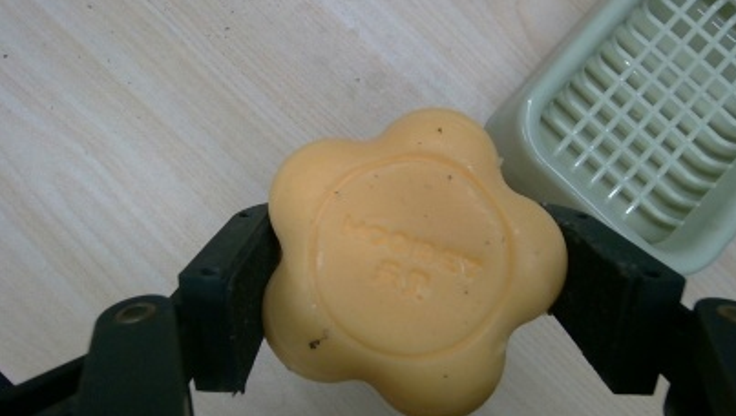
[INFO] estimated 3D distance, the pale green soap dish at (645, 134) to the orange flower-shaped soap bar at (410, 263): 0.14 m
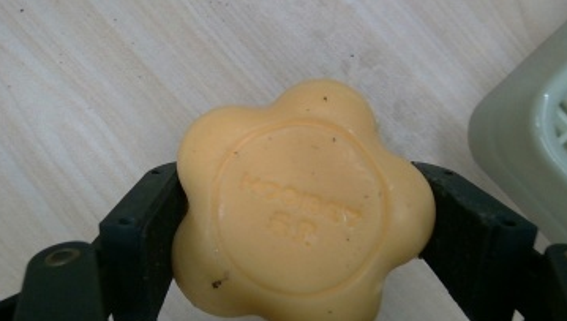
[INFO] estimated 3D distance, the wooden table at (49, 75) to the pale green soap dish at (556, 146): 0.19 m
